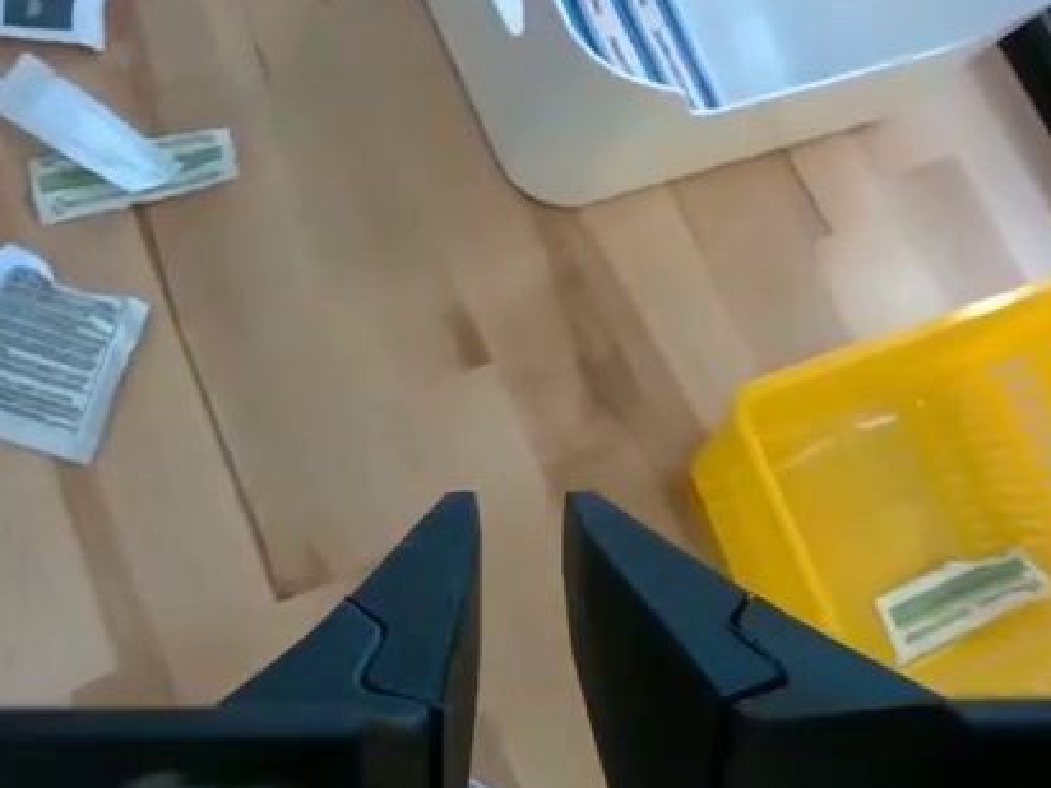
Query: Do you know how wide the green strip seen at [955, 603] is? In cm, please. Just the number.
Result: 2.3
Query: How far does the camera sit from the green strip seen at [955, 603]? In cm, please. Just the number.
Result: 27.2
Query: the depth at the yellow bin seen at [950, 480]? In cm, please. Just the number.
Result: 29.0
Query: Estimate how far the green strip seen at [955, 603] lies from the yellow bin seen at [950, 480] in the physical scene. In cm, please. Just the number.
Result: 4.3
